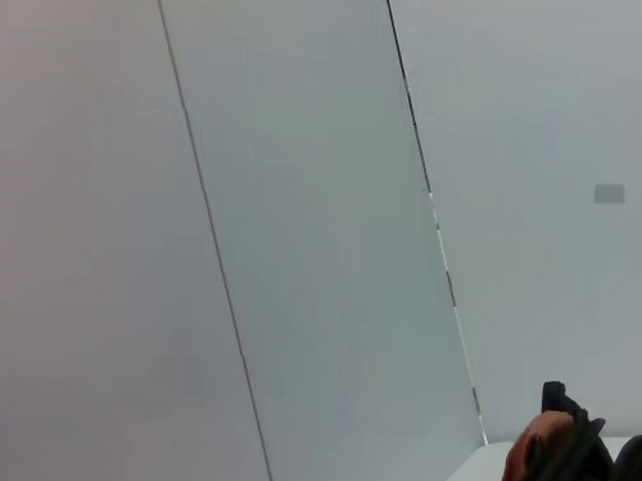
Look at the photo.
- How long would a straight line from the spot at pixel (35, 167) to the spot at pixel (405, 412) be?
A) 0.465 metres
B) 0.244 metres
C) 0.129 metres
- A)
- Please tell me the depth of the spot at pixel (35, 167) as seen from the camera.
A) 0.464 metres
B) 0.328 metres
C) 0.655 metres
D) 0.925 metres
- A)
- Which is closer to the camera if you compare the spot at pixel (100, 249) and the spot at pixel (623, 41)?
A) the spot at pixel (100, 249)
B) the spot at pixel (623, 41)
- A)
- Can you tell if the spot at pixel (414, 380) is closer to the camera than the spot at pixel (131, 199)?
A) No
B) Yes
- A)
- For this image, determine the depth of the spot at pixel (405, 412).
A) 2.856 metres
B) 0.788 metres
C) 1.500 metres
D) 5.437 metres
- B)
